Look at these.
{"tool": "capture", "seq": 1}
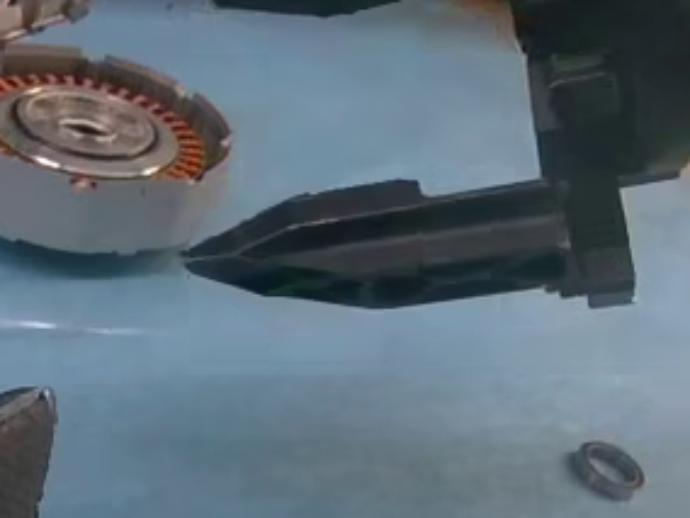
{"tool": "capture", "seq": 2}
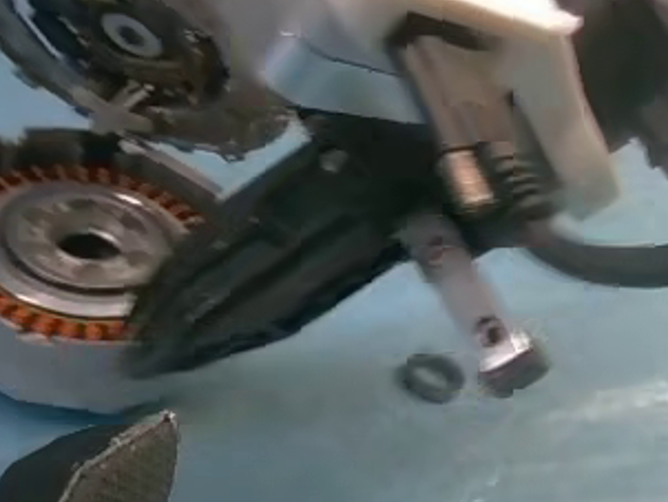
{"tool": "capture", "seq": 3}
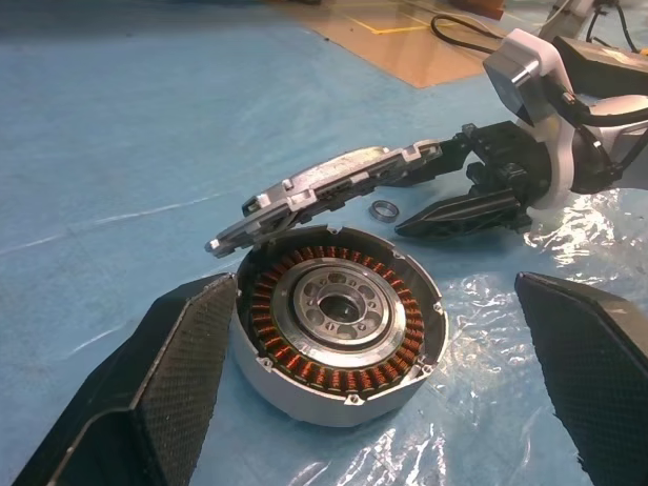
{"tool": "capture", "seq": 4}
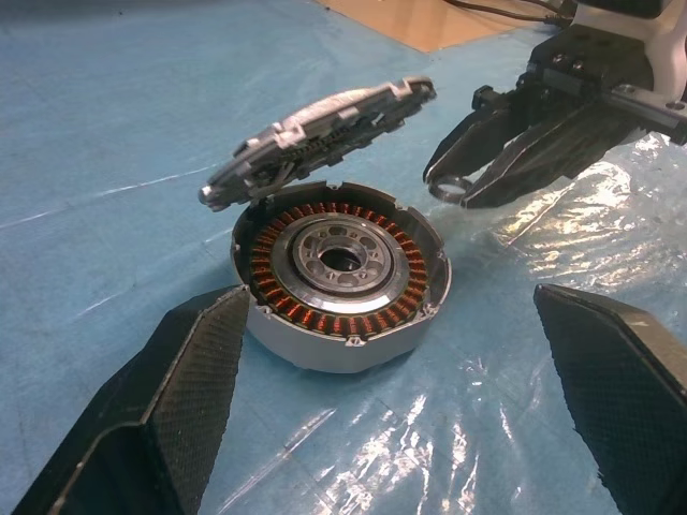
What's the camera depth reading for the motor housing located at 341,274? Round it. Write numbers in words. seventeen centimetres
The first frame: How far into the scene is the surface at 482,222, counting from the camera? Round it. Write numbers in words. seventeen centimetres
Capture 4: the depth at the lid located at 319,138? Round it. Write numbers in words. fourteen centimetres
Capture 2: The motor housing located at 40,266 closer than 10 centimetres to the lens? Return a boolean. false
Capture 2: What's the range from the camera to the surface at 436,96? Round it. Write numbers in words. twelve centimetres
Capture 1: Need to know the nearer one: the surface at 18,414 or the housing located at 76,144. the surface at 18,414
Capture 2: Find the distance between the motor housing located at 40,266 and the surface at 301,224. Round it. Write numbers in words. eight centimetres
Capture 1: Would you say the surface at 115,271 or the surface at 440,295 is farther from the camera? the surface at 115,271
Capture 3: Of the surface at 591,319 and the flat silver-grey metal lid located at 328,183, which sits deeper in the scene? the flat silver-grey metal lid located at 328,183
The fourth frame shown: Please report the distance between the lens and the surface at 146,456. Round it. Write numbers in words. six centimetres
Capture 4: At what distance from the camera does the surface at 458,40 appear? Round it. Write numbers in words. fifty-three centimetres
